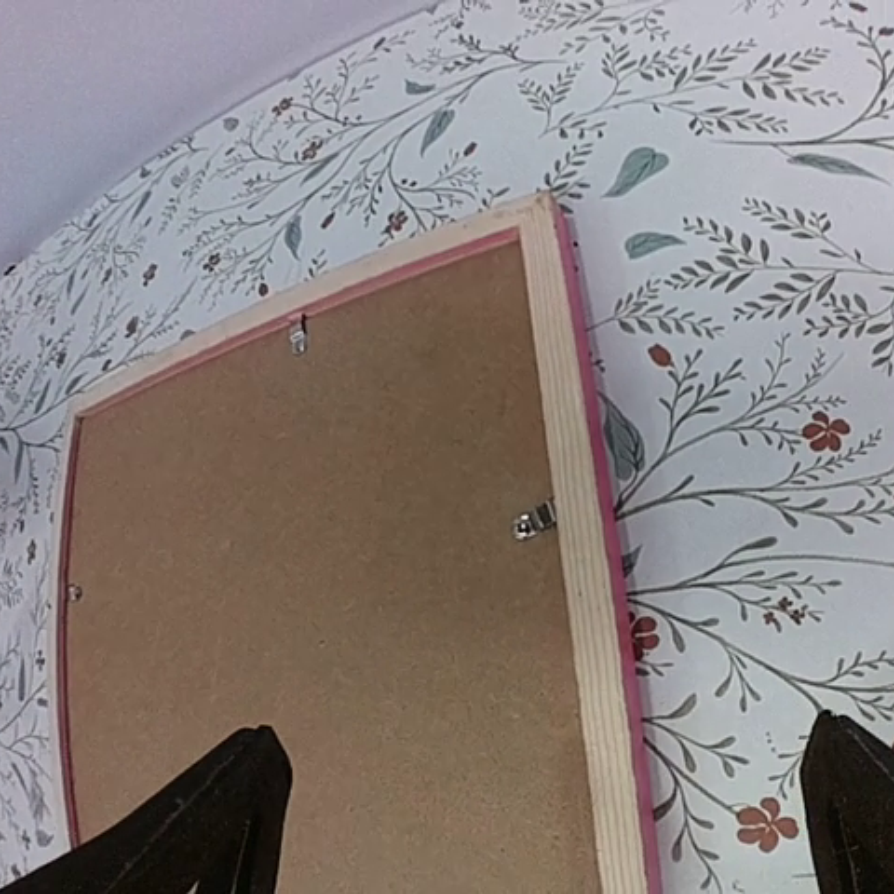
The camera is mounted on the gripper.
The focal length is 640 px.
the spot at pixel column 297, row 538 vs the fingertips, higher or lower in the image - Higher.
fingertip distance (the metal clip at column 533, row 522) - 12cm.
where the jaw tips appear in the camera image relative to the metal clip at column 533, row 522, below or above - Below.
